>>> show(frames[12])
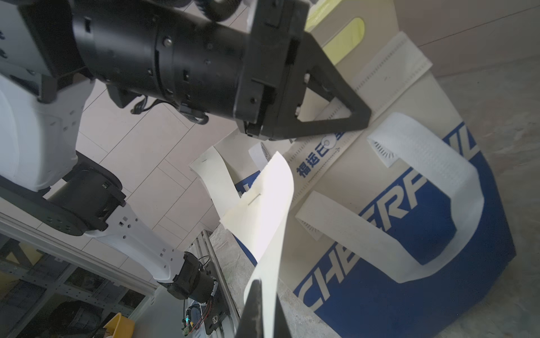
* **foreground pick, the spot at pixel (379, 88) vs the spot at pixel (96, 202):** The spot at pixel (379, 88).
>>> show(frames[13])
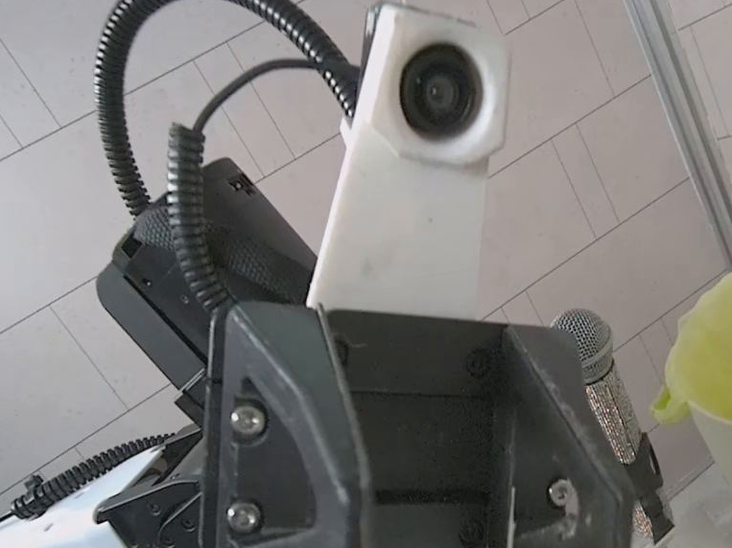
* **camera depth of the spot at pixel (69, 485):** 13.4 inches.
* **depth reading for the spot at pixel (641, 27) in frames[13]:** 29.9 inches.
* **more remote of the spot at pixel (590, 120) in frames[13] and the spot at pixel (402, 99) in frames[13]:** The spot at pixel (590, 120) in frames[13].
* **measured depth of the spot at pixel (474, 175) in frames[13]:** 8.1 inches.
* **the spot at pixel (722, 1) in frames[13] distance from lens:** 25.4 inches.
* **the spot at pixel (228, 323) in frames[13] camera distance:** 7.0 inches.
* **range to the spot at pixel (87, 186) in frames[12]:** 11.6 inches.
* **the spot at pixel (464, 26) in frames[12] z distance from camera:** 15.1 inches.
